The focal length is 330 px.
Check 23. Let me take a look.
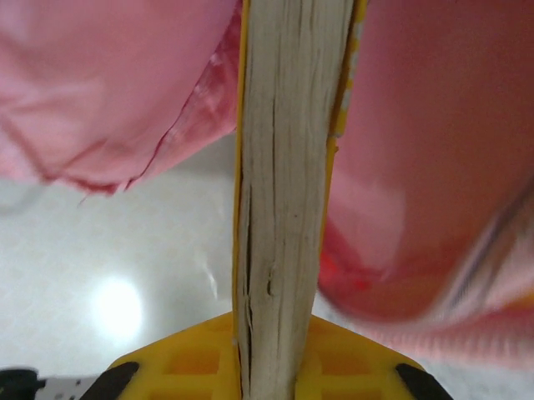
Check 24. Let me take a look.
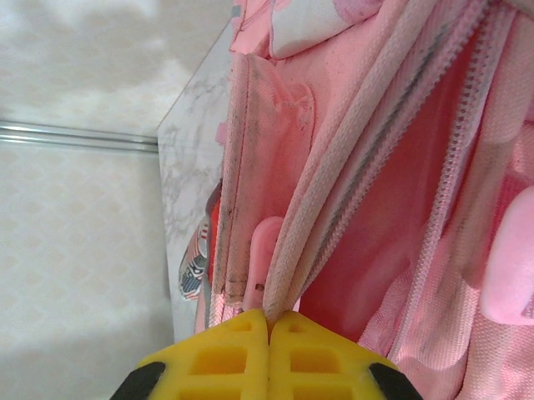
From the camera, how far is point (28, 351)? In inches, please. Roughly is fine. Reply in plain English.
The image puts point (28, 351) at a depth of 22 inches.
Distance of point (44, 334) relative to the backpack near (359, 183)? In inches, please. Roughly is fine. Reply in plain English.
As the crow flies, the backpack near (359, 183) to point (44, 334) is 27 inches.
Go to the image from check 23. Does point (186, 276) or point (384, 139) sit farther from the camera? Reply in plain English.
Depth comparison of point (186, 276) and point (384, 139): the farther is point (186, 276).
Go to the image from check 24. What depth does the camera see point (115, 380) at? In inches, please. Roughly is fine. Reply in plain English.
Point (115, 380) appears at a camera distance of 24 inches.
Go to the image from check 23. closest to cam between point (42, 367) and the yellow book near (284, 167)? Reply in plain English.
For point (42, 367) versus the yellow book near (284, 167), closer to the camera is the yellow book near (284, 167).
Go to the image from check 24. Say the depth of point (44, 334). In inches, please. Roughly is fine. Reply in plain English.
The estimated depth of point (44, 334) from the camera is 23 inches.
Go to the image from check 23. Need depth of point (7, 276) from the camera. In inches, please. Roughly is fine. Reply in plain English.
Point (7, 276) has a depth from the camera of 25 inches.
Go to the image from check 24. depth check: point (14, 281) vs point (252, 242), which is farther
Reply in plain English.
Between point (14, 281) and point (252, 242), the one lying at greater depth is point (14, 281).
